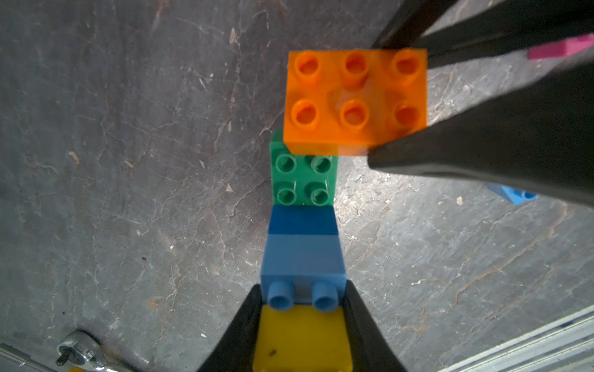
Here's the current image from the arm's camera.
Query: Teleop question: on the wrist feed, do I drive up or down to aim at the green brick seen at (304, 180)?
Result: Up.
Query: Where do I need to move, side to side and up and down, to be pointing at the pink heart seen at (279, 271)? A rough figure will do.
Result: Not in view.
